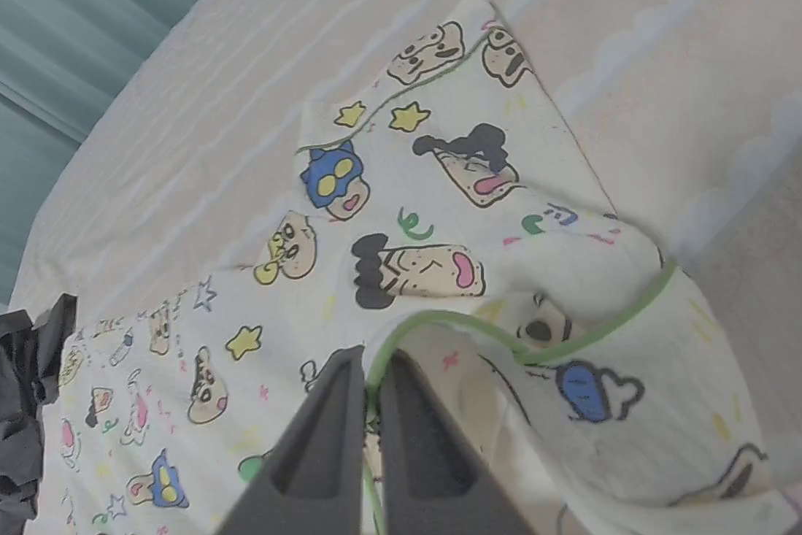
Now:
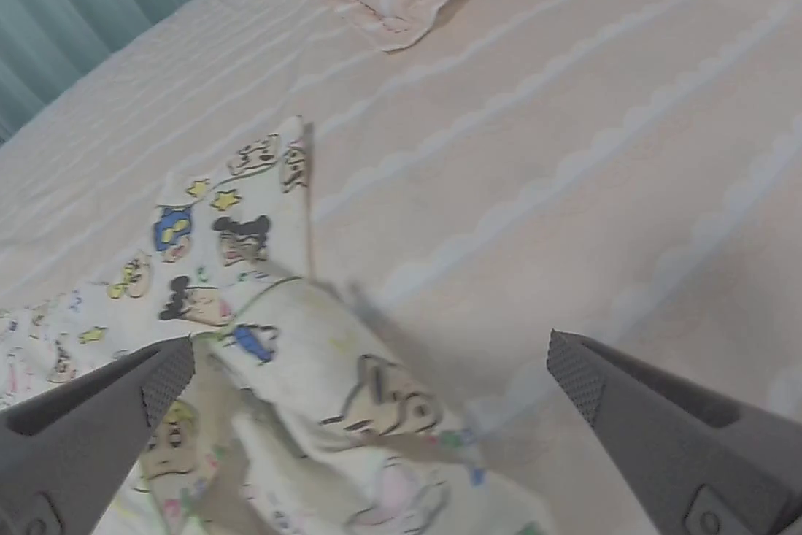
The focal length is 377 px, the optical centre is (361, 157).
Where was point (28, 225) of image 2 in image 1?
[125, 217]
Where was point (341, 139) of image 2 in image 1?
[551, 9]
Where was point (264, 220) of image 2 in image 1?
[487, 130]
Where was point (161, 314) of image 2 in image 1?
[357, 297]
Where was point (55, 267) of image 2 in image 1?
[168, 257]
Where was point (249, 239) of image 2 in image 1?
[474, 158]
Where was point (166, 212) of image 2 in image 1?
[315, 154]
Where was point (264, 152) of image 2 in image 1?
[440, 48]
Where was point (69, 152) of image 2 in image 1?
[154, 129]
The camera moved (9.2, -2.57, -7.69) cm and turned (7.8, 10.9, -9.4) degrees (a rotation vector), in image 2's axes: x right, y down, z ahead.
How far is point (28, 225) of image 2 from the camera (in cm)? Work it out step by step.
Match in image 1: (125, 217)
Lens distortion: too large to triangulate
Depth ≈ 44.5 cm
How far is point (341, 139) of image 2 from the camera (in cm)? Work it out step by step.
Match in image 1: (551, 9)
Lens distortion: too large to triangulate
Depth ≈ 29.1 cm
